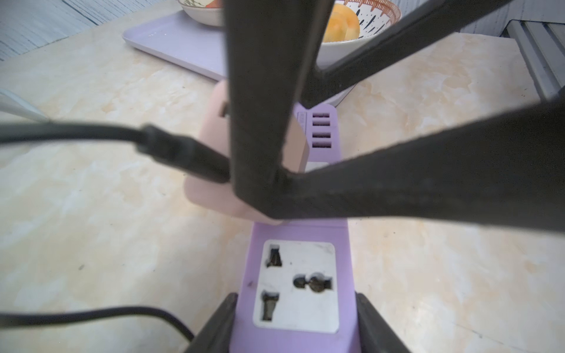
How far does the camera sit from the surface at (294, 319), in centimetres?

6.8cm.

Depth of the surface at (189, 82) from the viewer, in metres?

0.229m.

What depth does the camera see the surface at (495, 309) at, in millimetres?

100mm.

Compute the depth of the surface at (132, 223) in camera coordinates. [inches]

5.0in.

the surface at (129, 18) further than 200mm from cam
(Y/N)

Y.

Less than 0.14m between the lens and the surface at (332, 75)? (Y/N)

Y.

